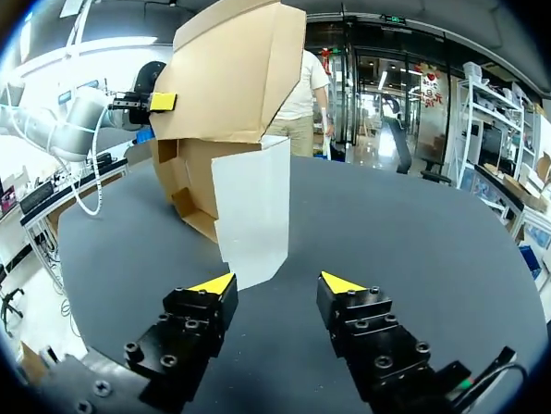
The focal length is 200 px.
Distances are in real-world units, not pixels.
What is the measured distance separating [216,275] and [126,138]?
3.097 metres

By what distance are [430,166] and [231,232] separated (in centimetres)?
184.1

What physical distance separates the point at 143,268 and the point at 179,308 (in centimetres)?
18.0

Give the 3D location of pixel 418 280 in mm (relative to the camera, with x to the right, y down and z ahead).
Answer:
(164, 84, 168)

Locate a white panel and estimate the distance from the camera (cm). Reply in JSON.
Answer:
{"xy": [253, 212], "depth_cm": 15.2}

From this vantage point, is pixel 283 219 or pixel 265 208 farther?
pixel 283 219

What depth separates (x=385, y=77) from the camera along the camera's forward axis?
2.264 m

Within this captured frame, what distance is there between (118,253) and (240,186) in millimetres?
242

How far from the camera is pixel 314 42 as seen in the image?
8.617 ft

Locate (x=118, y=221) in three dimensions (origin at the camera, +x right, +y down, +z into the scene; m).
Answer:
(-0.312, 0.029, 0.294)

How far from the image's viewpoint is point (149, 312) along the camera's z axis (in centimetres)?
14.4

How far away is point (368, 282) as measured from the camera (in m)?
0.180

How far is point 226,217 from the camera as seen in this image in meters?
0.140

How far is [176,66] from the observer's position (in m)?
0.184

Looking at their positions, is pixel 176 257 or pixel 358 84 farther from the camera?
pixel 358 84

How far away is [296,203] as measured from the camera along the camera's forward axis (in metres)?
0.341

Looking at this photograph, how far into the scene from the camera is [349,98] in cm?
259.6
